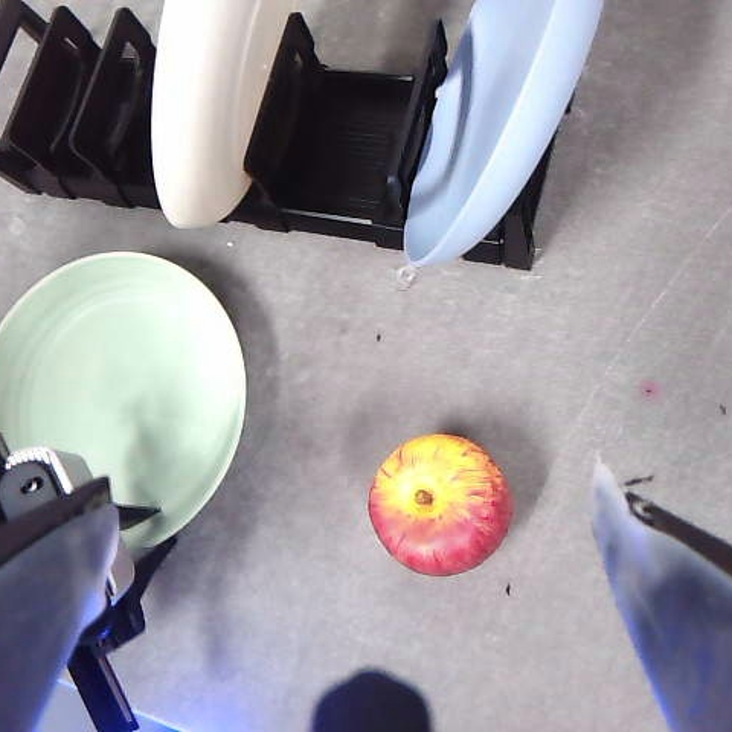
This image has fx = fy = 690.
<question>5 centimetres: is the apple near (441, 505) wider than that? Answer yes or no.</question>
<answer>Yes.</answer>
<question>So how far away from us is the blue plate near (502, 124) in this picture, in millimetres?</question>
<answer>275</answer>
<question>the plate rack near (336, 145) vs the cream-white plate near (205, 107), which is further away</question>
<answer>plate rack</answer>
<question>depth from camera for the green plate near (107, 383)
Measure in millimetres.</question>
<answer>476</answer>
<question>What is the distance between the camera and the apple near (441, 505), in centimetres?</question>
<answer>33</answer>
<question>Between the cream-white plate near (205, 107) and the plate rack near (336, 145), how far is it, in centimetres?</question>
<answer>16</answer>
